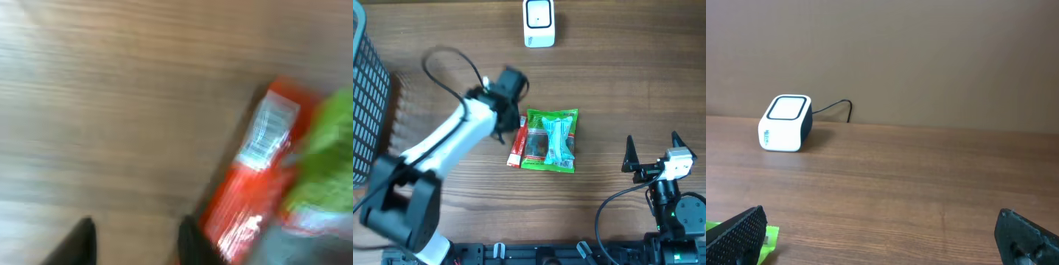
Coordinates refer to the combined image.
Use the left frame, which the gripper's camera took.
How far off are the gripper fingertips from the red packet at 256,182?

Close to 7.5 centimetres.

